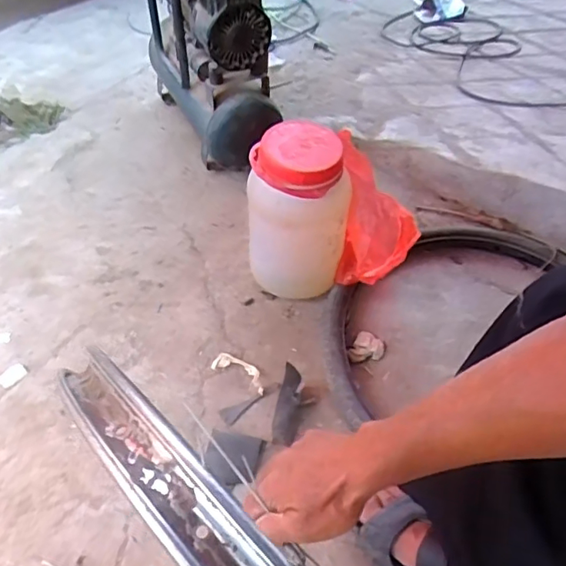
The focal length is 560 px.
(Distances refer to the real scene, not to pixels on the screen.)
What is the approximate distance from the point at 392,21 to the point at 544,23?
1.521 feet

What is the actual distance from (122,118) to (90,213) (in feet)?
1.085

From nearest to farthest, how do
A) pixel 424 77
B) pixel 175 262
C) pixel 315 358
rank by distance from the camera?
pixel 315 358
pixel 175 262
pixel 424 77

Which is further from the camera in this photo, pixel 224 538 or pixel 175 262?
pixel 175 262

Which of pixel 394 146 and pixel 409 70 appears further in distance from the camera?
pixel 409 70

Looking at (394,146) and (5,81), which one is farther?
(5,81)

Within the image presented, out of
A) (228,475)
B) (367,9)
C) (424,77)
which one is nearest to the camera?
(228,475)

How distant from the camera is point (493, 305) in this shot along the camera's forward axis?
3.380 feet

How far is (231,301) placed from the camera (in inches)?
39.46

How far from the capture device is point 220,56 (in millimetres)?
1035

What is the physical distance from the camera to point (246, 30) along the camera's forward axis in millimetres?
1052

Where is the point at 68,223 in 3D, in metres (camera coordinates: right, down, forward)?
(-0.436, -0.121, 1.128)

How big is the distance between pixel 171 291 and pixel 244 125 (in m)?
0.386

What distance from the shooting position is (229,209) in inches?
46.34

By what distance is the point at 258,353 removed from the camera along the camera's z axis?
93.6 cm

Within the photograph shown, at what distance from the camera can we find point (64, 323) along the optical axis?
957mm

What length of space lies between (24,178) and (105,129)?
0.753ft

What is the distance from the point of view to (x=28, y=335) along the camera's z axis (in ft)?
3.101

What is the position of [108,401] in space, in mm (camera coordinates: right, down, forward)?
(-111, 76, 354)

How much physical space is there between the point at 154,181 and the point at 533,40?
1.190 metres

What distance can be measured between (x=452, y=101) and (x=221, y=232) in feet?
2.200

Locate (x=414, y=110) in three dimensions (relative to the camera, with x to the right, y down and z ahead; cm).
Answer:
(32.6, -42.7, 137.5)

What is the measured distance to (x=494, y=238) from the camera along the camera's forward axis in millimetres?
1105
